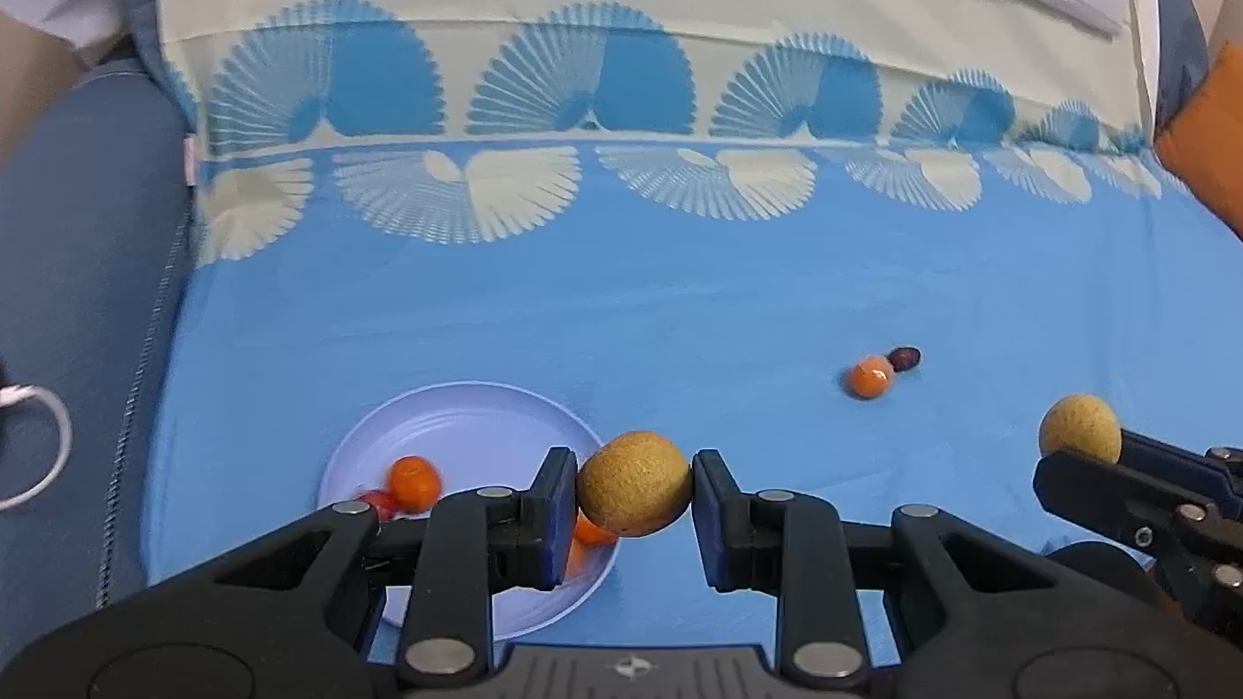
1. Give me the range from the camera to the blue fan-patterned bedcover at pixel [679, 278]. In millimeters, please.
633 millimeters
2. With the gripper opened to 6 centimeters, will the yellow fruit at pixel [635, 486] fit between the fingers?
yes
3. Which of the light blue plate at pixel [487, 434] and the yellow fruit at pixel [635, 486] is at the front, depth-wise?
the yellow fruit
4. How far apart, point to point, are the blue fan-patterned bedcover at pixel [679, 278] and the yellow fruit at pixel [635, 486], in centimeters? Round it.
50 centimeters
